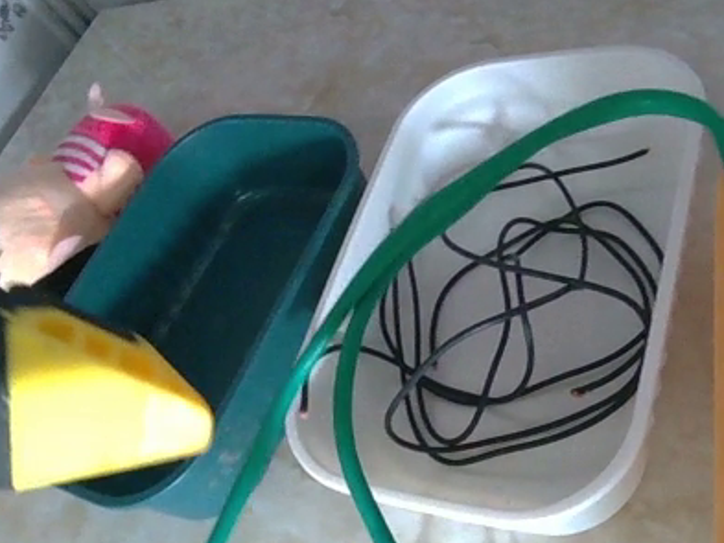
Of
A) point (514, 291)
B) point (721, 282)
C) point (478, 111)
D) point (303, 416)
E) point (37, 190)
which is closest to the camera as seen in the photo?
point (721, 282)

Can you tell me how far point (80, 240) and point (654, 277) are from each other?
0.364 metres

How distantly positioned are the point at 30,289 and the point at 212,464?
15.1 centimetres

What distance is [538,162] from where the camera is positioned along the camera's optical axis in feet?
1.378

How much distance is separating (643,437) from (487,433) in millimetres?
109

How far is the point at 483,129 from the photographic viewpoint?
0.424 meters

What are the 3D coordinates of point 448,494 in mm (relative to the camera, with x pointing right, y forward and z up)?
(41, 336, -106)

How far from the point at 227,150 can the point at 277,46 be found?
181 millimetres

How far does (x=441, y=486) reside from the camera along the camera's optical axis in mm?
341

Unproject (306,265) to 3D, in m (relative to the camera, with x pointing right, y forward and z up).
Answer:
(-0.027, 0.372, 0.002)

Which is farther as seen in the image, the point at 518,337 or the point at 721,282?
the point at 518,337

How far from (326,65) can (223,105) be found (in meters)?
0.097

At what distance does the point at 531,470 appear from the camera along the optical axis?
322mm

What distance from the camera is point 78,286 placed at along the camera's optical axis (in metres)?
0.451

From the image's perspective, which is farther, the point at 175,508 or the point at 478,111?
the point at 478,111

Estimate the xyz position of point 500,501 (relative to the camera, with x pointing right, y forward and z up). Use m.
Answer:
(0.063, 0.322, -0.106)

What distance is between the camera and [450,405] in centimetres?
36.3

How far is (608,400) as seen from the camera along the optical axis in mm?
319

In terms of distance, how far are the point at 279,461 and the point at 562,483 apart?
0.524 feet

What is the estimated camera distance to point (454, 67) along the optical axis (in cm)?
51.5

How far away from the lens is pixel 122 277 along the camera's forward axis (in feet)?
1.547

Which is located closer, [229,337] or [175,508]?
[175,508]

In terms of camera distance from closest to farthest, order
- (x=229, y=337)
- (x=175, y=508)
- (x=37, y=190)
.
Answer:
(x=175, y=508) < (x=229, y=337) < (x=37, y=190)
